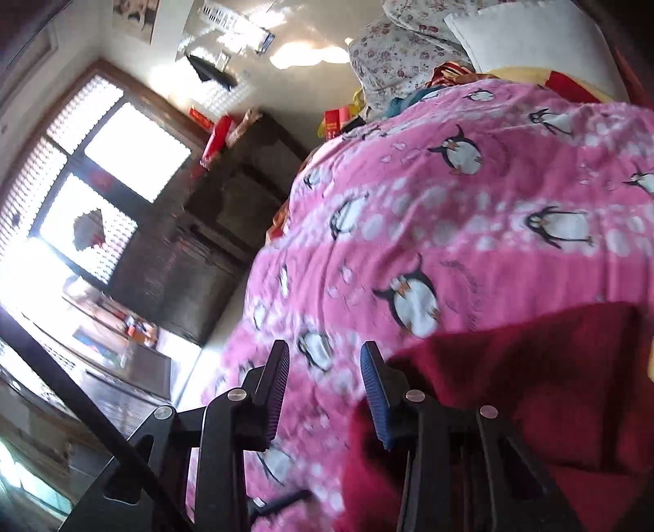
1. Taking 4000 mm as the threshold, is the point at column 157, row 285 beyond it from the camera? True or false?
False.
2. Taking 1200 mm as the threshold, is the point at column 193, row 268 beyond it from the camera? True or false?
True.
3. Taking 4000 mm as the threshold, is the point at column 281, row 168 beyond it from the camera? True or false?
False.
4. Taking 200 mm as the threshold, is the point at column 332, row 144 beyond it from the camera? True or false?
True.
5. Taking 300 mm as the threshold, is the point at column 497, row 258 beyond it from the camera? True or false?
False.
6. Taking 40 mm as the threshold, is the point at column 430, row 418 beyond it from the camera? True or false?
True.
